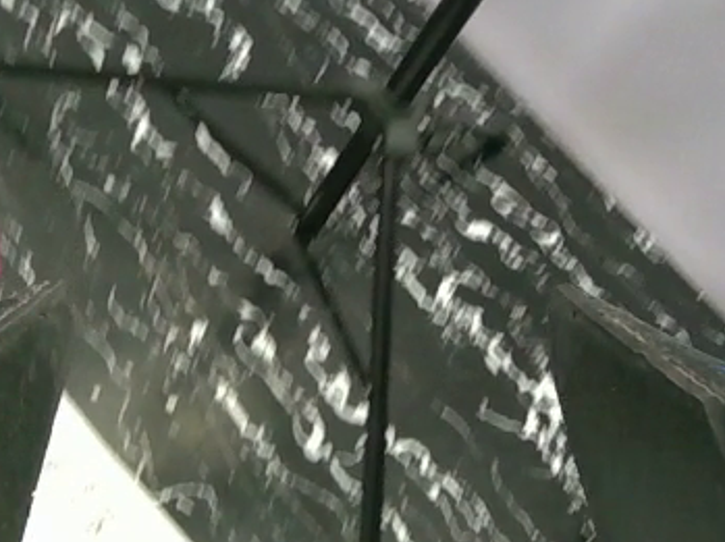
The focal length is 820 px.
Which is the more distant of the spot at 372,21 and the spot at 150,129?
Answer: spot at 372,21
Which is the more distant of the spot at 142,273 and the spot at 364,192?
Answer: spot at 364,192
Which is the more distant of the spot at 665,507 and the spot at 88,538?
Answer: spot at 88,538
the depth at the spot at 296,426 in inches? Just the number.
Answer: 22.2
